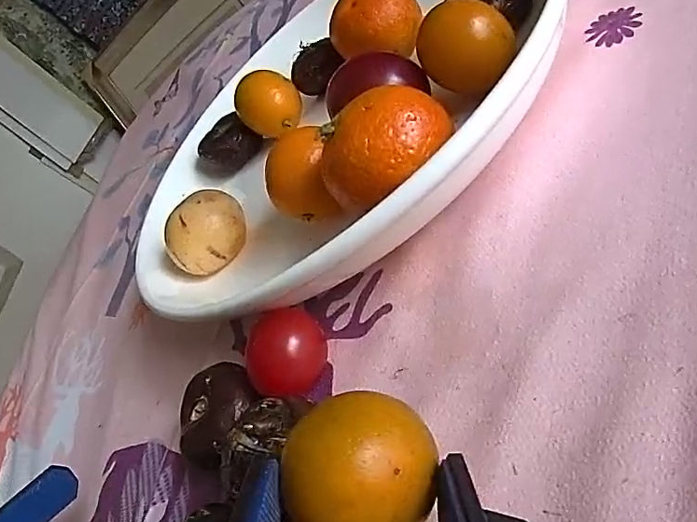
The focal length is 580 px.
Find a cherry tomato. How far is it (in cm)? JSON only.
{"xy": [286, 344], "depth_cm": 18.8}
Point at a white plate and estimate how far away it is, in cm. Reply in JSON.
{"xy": [327, 256], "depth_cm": 16.5}
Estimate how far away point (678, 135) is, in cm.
14.4
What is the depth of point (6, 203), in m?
1.244
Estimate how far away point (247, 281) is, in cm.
24.4
